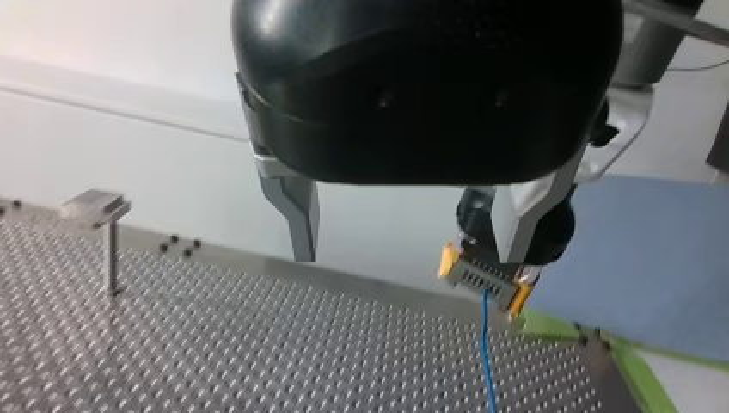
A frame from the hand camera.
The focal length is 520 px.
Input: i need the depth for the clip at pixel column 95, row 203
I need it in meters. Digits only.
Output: 0.469
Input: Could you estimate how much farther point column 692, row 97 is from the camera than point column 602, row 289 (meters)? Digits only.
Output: 0.393
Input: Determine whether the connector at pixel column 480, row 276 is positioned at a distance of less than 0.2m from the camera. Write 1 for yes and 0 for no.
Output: 0
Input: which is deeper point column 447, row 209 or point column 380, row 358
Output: point column 447, row 209
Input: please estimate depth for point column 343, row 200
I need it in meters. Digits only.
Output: 1.109
